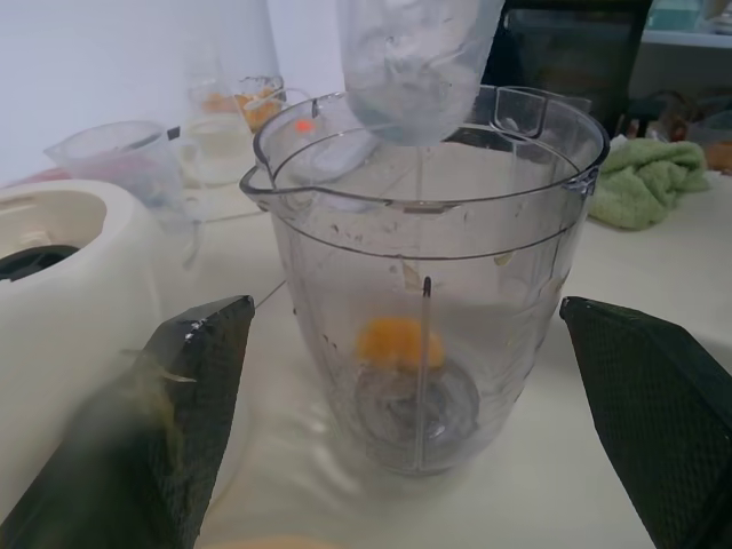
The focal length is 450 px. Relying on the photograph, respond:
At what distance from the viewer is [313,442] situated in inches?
10.40

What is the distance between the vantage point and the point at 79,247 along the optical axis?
8.08 inches

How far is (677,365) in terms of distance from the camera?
0.066 m

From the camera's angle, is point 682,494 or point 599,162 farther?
point 599,162

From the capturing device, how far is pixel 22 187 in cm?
21.0

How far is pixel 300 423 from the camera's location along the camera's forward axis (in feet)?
0.899

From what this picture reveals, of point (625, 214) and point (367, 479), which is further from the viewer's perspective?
point (625, 214)

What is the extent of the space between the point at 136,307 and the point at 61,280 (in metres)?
0.029

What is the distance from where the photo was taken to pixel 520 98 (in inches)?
7.52

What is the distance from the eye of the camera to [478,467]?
24.7 cm

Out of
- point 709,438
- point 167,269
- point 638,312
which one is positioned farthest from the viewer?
point 167,269

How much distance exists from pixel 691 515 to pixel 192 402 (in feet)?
0.240

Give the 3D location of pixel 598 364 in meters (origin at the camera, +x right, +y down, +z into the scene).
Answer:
(0.046, 0.017, 0.086)

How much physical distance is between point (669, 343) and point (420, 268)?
0.236ft

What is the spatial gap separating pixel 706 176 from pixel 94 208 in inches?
22.72

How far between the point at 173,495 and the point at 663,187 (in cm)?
50.2

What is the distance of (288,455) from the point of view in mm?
258

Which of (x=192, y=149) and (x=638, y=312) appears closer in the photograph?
(x=638, y=312)

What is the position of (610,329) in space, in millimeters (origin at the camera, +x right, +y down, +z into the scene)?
(46, 10, 83)

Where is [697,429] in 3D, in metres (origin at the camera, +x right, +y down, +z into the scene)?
(0.047, 0.021, 0.062)

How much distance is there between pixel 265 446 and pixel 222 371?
20.5cm

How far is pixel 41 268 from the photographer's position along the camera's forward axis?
7.47 inches

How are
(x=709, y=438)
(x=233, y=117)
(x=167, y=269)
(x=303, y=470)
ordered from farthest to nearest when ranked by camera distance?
(x=233, y=117)
(x=303, y=470)
(x=167, y=269)
(x=709, y=438)
